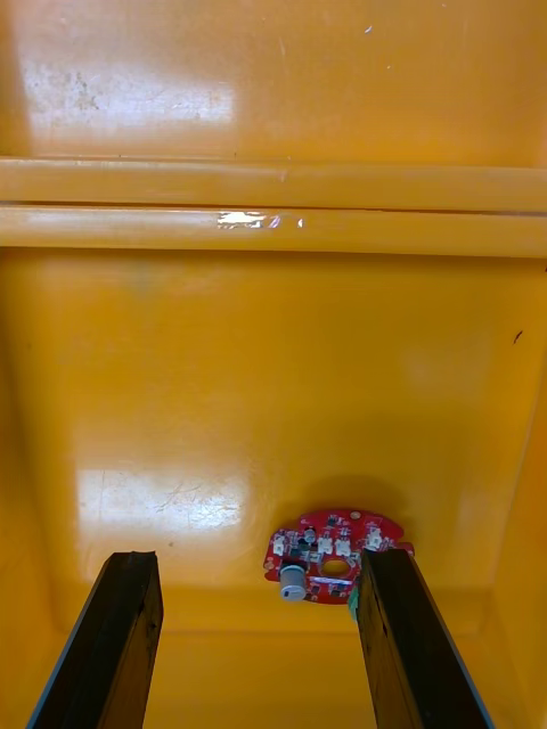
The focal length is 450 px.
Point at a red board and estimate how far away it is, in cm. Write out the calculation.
Position in the image: (331, 555)
Endpoints: (280, 589), (380, 515)
Apparent size = sqrt((380 - 280)**2 + (589 - 515)**2) = 124 px
Actual size ~ 7.7 cm
Depth = focal length * actual size / apparent size = 450 * 7.7 / 124 = 27.9 cm
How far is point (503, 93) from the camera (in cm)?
20.7
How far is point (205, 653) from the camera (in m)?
0.304
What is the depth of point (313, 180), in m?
0.159
